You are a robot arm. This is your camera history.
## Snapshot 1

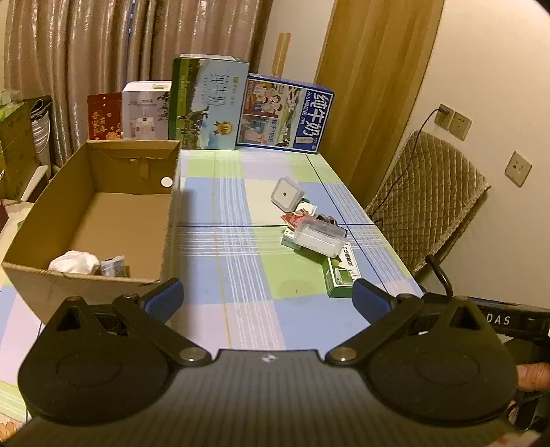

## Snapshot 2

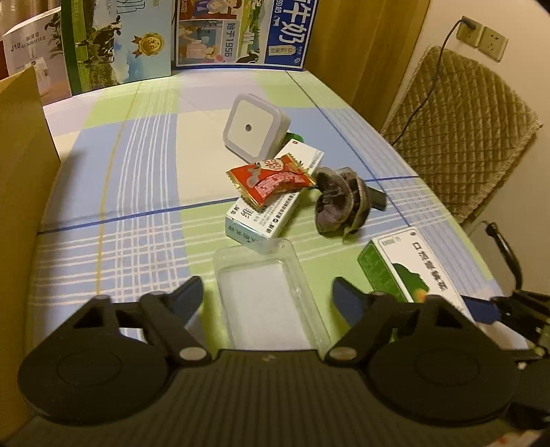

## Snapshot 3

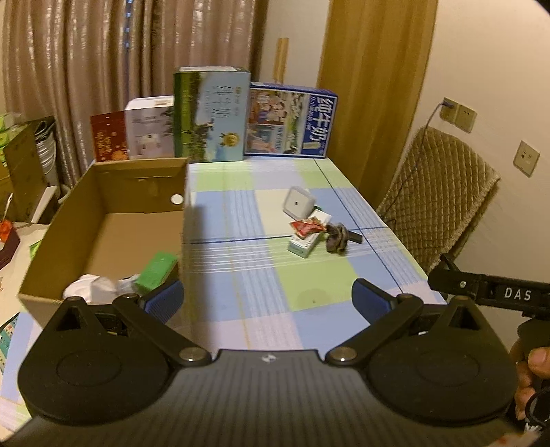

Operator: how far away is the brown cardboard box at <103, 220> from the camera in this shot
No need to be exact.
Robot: Depth: 0.49 meters.
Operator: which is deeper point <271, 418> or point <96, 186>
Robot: I'd go with point <96, 186>.
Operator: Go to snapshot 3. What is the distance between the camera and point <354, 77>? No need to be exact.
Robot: 0.80 meters, roughly.
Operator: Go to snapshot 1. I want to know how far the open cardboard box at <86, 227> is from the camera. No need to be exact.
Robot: Roughly 0.41 meters from the viewpoint.
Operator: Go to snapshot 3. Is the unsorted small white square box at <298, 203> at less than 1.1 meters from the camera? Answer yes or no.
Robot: yes
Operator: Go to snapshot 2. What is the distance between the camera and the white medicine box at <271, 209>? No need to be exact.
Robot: Roughly 0.20 meters from the viewpoint.
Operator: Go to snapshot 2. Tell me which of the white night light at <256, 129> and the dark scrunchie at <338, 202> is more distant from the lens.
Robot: The white night light, I'd say.
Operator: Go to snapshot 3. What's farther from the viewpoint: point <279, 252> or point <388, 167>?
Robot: point <388, 167>
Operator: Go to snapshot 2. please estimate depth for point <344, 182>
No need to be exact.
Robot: Roughly 0.20 meters from the viewpoint.
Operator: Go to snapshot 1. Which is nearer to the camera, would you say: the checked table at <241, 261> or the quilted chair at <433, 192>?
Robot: The checked table, by the look of it.
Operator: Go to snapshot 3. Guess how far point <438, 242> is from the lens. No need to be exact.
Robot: Somewhere near 0.82 meters.
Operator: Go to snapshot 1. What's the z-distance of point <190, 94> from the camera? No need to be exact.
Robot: About 0.61 meters from the camera.
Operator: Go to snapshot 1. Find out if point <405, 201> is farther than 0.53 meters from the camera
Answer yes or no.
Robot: yes
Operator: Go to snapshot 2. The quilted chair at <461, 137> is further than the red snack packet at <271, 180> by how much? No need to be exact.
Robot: 0.35 meters farther.
